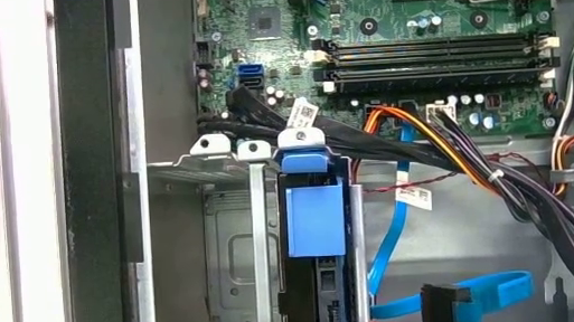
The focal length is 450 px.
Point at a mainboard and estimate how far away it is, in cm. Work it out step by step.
Position in the image: (356, 32)
Edges: (196, 32), (552, 32)
Size in the image = 552 − 196 = 356 px
True size ≈ 24.2 cm
Depth = focal length × true size ÷ size in the image = 450 × 24.2 ÷ 356 = 30.6 cm
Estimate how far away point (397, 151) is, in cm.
24.7
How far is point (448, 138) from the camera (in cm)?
25.8
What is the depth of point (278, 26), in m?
0.306
